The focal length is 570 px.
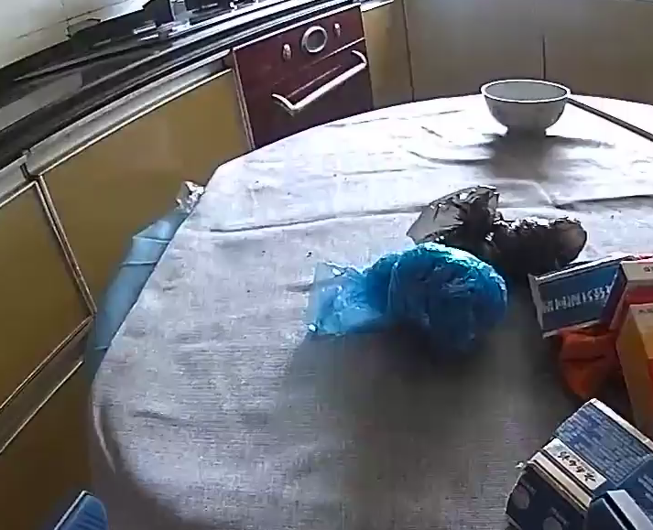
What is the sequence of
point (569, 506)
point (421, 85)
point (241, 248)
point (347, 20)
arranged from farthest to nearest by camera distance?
point (421, 85) > point (347, 20) > point (241, 248) > point (569, 506)

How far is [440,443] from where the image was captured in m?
0.303

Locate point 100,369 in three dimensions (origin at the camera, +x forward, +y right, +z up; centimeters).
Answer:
(40.1, -17.4, -7.6)

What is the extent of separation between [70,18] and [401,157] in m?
1.005

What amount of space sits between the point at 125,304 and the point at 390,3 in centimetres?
137.6

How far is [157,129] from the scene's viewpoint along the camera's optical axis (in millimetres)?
740

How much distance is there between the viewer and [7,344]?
538 millimetres

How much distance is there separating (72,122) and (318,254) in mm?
347

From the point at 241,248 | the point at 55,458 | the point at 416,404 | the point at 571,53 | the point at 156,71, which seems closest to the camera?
the point at 416,404

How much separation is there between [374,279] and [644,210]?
0.303 metres

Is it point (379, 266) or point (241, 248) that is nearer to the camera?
point (379, 266)

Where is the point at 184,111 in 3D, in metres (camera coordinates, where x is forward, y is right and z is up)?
(0.785, -0.206, 0.228)

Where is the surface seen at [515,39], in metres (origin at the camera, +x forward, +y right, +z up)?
(1.544, 0.560, 0.696)

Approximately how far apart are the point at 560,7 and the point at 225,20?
1058mm

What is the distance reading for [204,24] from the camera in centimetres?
88.5

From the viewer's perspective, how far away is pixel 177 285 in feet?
1.620

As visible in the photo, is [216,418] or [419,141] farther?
[419,141]

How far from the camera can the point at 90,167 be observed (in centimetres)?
63.7

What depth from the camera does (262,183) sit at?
670mm

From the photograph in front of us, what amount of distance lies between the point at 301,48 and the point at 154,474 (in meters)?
0.944

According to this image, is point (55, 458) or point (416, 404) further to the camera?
point (55, 458)

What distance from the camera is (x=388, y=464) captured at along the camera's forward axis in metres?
0.297

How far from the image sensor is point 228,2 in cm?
109.5
